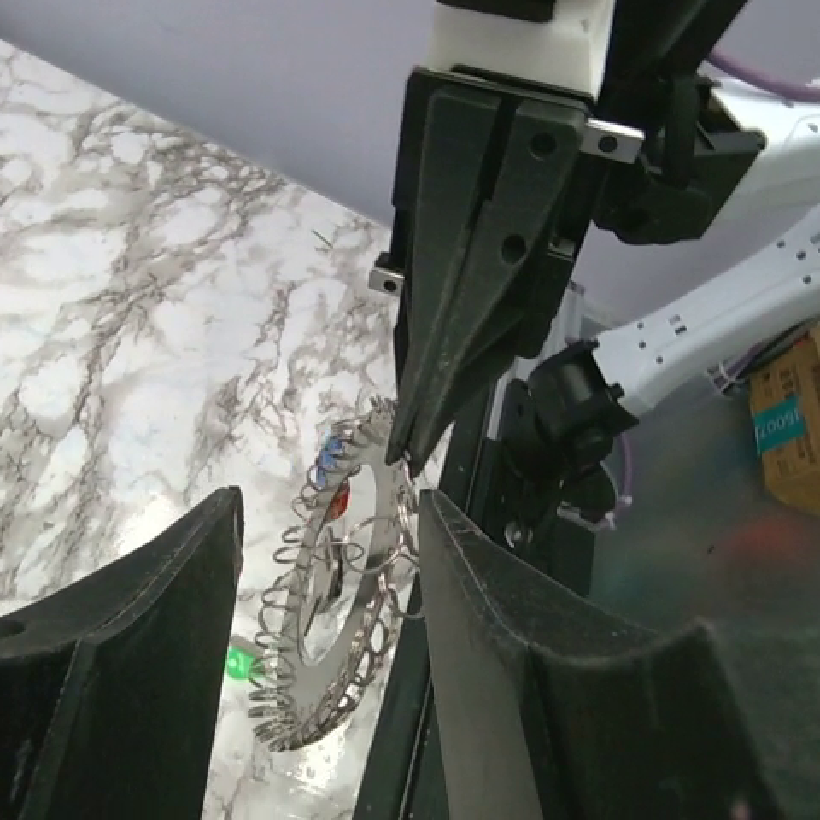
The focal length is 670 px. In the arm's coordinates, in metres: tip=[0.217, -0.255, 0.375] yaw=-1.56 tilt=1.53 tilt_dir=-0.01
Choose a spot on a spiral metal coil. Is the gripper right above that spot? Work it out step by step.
Spiral metal coil: at (304, 696)
Spot straight below the gripper: (168, 773)
Offset right in the picture ≈ 0.026 m
Offset up in the picture ≈ -0.011 m (measured in the arm's xy plane; from this camera angle, the point appears above the landing spot)
Picture right, in the arm's axes = (cos(yaw), sin(yaw)) = (cos(-1.56), sin(-1.56)) = (0.011, -1.000)
Picture up, in the arm's axes = (-sin(yaw), cos(yaw)) = (1.000, 0.011)
Move = offset right · picture right + offset up · picture up = 0.026 · (0.011, -1.000) + (-0.011) · (1.000, 0.011) = (-0.011, -0.026) m
New position = tip + move = (0.217, -0.255) + (-0.011, -0.026) = (0.206, -0.281) m
Length of the move = √((-0.011)² + (-0.026)²) = 0.028 m
Lined up (within 0.02 m)? 0.028 ≥ 0.02, so no
